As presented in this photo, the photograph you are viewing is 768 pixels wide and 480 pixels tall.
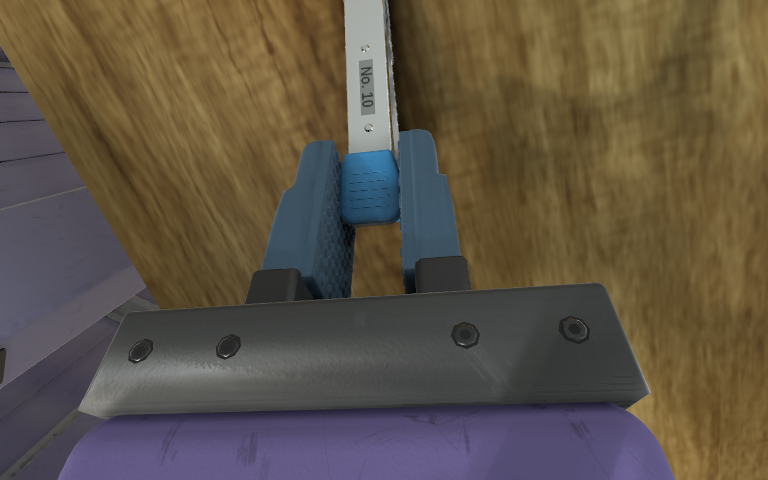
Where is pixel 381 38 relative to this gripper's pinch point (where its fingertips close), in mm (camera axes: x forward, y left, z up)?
(1, -2, 51)

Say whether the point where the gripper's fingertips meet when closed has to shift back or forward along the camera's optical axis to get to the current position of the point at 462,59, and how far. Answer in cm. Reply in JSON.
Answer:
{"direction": "forward", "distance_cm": 3.1}

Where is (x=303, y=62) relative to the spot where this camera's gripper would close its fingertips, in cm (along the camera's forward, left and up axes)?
(3.7, 3.4, 6.0)

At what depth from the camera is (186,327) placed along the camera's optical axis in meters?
0.071

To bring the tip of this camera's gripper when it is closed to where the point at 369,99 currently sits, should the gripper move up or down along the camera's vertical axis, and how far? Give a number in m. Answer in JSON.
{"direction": "up", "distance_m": 0.027}

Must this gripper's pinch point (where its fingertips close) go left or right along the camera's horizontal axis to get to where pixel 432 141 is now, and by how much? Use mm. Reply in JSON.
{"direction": "right", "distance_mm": 18}

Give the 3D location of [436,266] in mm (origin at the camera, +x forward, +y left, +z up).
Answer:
(78, -11, -6)

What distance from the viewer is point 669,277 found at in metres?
0.189

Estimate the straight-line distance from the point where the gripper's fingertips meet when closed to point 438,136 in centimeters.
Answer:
5.9

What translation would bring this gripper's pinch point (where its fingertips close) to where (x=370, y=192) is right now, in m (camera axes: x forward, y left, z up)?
(-0.017, 0.001, -0.007)

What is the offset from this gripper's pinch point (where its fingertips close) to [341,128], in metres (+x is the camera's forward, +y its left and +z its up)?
(0.046, 0.017, 0.032)

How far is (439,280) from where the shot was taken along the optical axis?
0.248 ft

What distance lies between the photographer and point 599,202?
0.178m

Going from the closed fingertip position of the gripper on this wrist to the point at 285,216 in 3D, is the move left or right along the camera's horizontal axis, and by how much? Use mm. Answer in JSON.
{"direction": "left", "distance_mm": 23}

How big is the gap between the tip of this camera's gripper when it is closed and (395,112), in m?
0.051

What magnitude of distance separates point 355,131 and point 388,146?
1.3 centimetres

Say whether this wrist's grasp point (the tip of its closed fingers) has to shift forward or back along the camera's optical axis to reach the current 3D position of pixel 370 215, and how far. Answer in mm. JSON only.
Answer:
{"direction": "back", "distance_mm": 19}

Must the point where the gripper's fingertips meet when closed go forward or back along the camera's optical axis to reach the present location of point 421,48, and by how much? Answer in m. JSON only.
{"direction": "forward", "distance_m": 0.031}

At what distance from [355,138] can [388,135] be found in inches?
0.44

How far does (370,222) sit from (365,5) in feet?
0.281
